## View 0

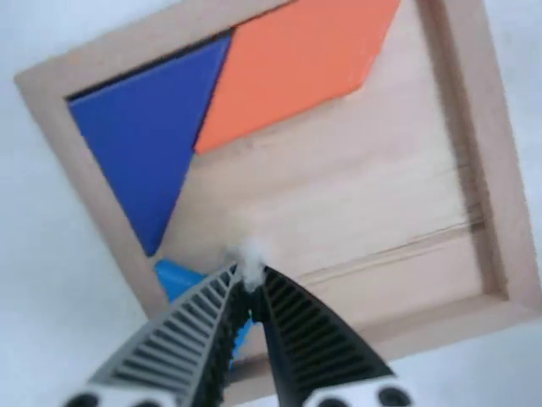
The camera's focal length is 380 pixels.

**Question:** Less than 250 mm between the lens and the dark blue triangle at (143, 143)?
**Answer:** Yes.

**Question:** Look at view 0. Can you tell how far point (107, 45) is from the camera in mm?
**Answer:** About 98 mm.

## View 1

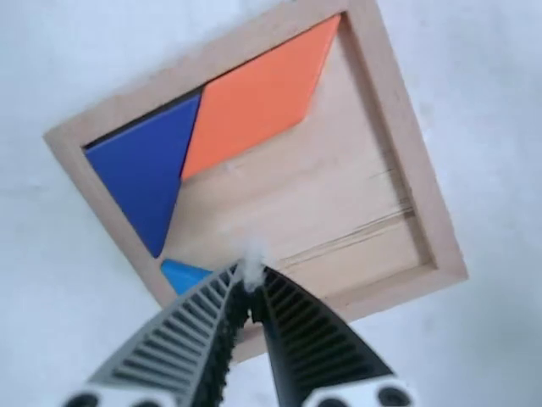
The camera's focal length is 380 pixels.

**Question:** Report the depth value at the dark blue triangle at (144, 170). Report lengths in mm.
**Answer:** About 132 mm.

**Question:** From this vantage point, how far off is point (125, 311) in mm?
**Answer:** About 167 mm.

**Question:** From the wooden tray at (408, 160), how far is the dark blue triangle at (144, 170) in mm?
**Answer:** About 91 mm.

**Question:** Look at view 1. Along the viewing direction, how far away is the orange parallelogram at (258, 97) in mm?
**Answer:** About 121 mm.

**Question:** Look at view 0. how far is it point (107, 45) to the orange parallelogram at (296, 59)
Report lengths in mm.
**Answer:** About 48 mm.

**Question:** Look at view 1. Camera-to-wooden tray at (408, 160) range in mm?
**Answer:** About 134 mm.

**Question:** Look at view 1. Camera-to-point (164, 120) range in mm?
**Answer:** About 125 mm.

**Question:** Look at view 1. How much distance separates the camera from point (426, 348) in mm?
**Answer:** About 175 mm.

